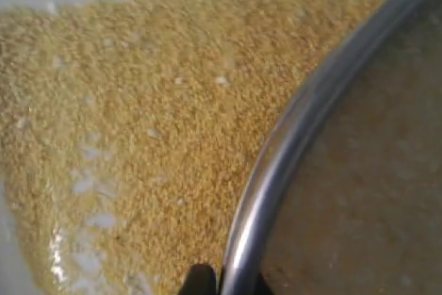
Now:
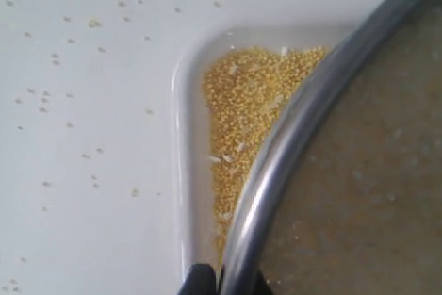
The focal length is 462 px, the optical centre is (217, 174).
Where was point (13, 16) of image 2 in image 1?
out of view
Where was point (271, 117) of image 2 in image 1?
[52, 84]
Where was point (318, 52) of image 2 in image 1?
[92, 5]
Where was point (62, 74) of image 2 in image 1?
out of view
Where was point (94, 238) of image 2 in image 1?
out of view
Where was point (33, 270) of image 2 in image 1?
out of view
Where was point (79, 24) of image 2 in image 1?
out of view
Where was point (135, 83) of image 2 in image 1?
out of view
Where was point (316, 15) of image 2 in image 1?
out of view
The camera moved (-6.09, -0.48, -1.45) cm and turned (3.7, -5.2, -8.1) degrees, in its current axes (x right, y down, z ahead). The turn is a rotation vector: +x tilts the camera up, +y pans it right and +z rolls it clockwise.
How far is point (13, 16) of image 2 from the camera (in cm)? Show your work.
Same point in image 1: out of view, so can't triangulate
Depth ≈ 18.5 cm
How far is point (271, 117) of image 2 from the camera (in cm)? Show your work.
Same point in image 1: (52, 84)
Lens distortion: small
With the camera's turn undone = (52, 84) rotated by (-3.7, 5.2, 8.1) degrees = (111, 98)
Disparity in x = 111 - 271 = -160 px
Pixels from centre = 111 - 217 = -106 px
Depth = (focal length * move right - pixels from centre * move ahead) / disparity = (462 * (-6.09) - (-106) * (-1.45)) / (-160) = (-2813.58 - 153.7) / (-160) = -2967.28 / (-160) = 18.5 cm
